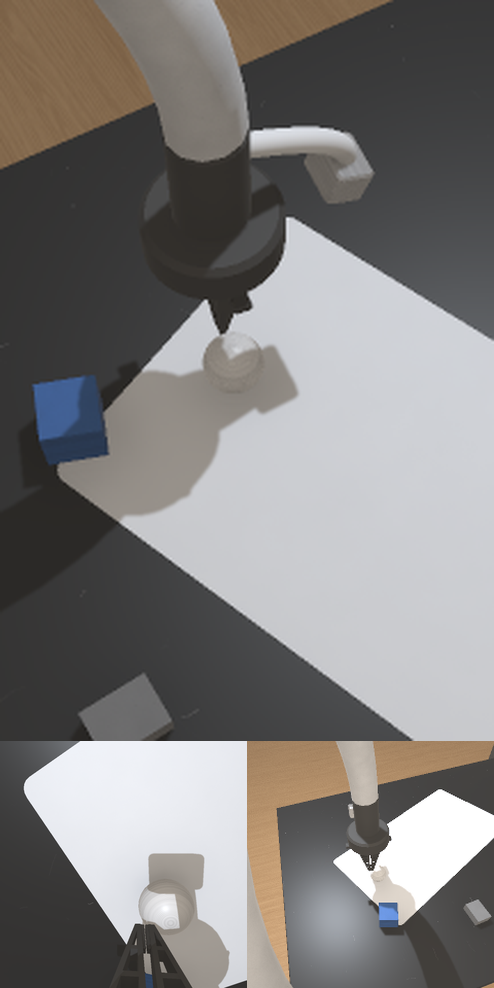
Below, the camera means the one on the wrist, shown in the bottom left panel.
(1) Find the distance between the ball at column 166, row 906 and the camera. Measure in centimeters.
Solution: 11.8 centimeters
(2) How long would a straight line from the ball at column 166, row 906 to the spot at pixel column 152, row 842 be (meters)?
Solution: 0.050 meters
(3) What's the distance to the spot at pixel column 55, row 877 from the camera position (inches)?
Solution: 6.2 inches
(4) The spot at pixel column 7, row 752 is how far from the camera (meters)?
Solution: 0.129 meters
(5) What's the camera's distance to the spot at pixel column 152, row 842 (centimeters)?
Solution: 14.3 centimeters
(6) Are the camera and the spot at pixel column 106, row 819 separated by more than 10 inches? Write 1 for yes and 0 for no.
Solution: 0
